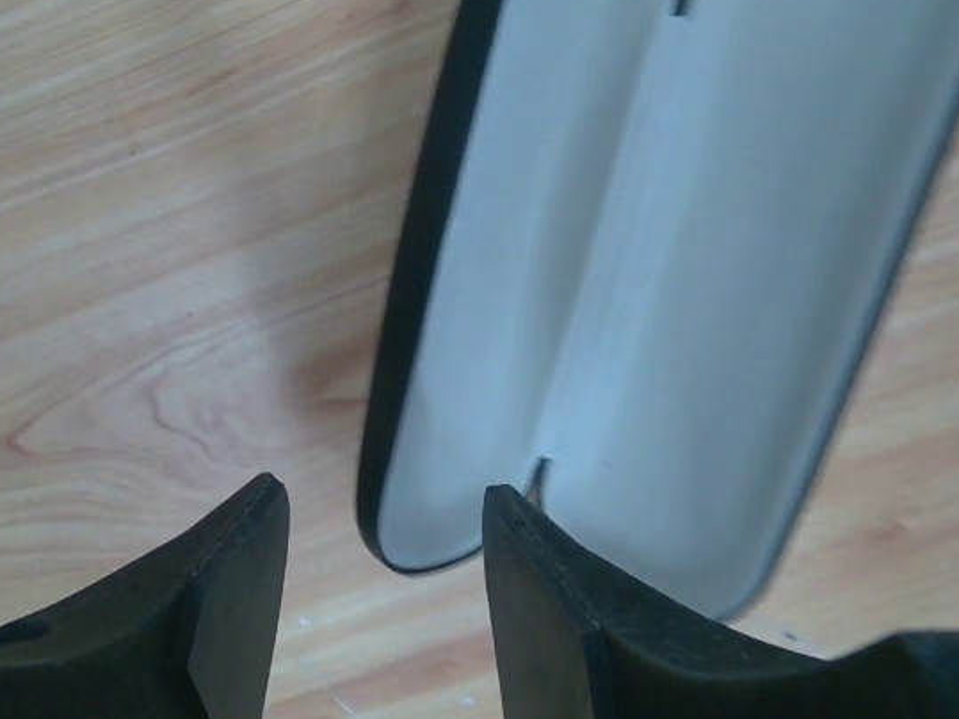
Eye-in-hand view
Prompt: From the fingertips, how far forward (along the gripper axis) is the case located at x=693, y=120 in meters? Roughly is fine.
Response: 0.09 meters

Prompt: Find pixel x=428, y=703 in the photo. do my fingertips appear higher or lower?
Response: higher

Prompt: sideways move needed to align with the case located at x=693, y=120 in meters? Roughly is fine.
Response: 0.07 meters right

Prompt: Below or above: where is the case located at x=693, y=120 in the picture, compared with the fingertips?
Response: above

